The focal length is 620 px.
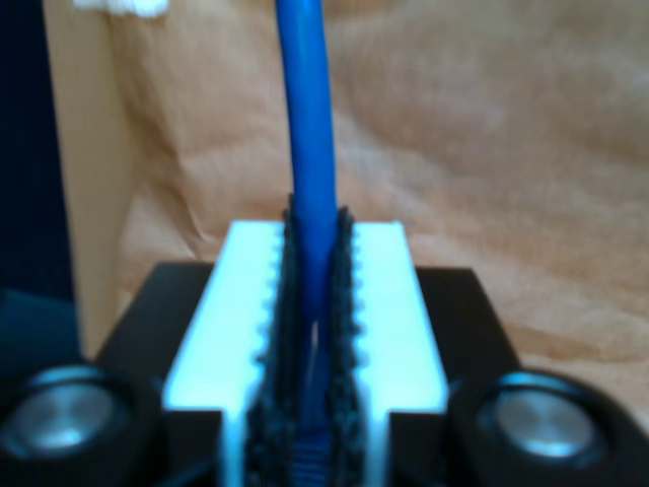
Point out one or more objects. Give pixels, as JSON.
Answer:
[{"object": "cable", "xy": [306, 113]}]

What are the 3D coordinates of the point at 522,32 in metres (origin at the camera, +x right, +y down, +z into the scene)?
(0.071, -0.077, 0.230)

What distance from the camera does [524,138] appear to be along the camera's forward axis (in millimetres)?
249

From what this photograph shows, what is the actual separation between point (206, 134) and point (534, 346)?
17.9 centimetres

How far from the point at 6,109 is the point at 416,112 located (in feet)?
0.771

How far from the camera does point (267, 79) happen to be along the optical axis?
258 millimetres

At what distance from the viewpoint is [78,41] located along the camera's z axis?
27.4cm

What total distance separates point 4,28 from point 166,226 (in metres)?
0.134

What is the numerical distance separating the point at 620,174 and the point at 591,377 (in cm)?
10.2

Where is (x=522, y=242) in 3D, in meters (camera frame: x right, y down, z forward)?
(0.083, 0.001, 0.271)

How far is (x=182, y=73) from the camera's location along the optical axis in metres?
0.264

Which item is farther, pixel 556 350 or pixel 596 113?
pixel 556 350

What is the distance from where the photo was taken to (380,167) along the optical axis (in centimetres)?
26.8

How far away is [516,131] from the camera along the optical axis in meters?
0.249

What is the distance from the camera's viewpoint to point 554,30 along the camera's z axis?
228 millimetres

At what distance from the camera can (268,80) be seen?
10.17 inches

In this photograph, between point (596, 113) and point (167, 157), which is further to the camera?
point (167, 157)
